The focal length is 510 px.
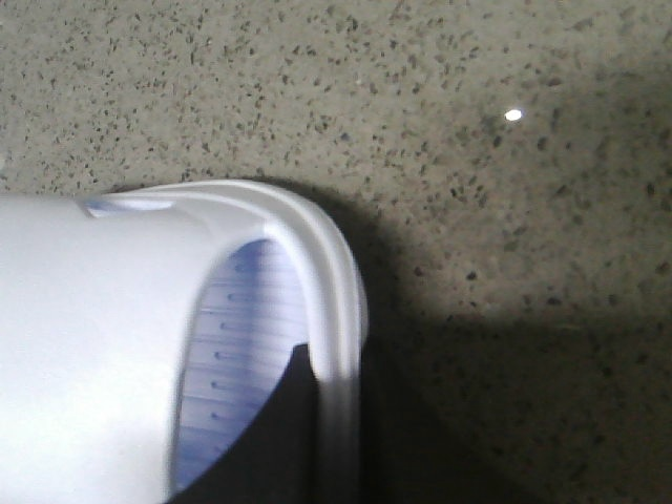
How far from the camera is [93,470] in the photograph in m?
0.138

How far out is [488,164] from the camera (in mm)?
131

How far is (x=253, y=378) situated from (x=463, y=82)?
98 millimetres

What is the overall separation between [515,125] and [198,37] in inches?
4.78

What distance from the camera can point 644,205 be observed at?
0.113 m

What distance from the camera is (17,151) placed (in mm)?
239

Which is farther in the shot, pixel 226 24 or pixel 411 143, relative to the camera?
pixel 226 24

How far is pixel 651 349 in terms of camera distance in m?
0.109

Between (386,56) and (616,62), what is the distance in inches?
2.36

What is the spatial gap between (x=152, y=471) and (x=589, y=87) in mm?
142

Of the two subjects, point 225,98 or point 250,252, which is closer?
point 250,252

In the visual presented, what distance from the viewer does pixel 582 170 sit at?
120 millimetres

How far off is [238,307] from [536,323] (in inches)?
3.04

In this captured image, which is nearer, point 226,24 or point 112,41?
point 226,24

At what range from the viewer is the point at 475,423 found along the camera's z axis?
0.410 ft

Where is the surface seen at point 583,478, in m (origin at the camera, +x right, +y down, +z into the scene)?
(0.053, 0.052, 0.113)

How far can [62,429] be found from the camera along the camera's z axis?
142 mm

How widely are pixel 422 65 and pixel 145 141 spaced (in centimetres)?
11.1

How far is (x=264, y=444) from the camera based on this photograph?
2.95 inches

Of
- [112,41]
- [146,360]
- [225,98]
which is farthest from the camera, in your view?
[112,41]

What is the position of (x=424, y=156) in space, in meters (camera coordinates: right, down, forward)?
(0.023, -0.023, 0.140)

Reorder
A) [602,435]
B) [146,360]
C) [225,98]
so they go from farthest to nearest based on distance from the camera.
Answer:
[225,98] > [146,360] > [602,435]

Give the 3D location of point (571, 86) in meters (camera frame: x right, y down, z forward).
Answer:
(0.055, -0.037, 0.124)
